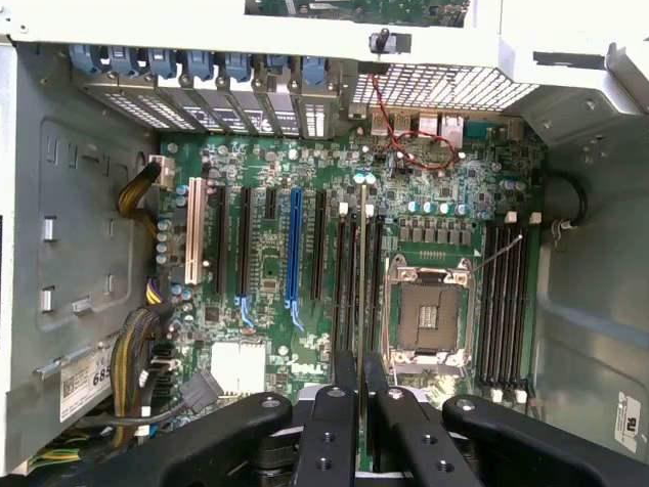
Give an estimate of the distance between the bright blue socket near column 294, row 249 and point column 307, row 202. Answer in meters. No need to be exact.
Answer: 0.04
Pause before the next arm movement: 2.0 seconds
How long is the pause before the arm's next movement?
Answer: The pause is 2.0 seconds.
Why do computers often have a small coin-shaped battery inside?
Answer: It keeps the clock running and can preserve basic settings when the computer is unplugged.
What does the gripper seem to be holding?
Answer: A thin metal rod
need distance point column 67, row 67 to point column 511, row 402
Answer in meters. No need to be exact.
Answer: 0.39
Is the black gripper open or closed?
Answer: Mostly closed
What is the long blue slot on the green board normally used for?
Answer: Plugging in an expansion card
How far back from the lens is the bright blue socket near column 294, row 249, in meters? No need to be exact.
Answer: 0.33
